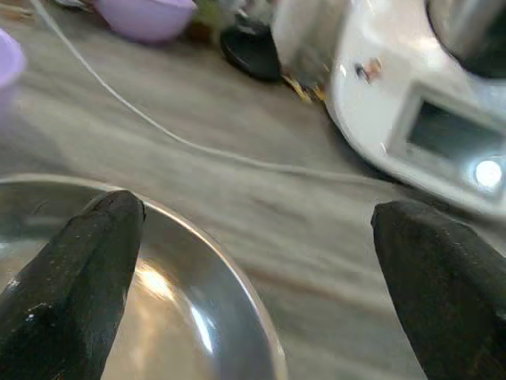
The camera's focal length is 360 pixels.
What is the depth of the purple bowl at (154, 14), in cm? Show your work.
True size ≈ 11.2 cm
Edges: (102, 14), (192, 14)
Apparent size = 192 − 102 = 90 px
Depth = focal length × true size / apparent size = 360 × 11.2 / 90 = 44.8 cm
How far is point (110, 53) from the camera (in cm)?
40.9
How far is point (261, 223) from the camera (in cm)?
25.2
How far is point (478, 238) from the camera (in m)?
0.074
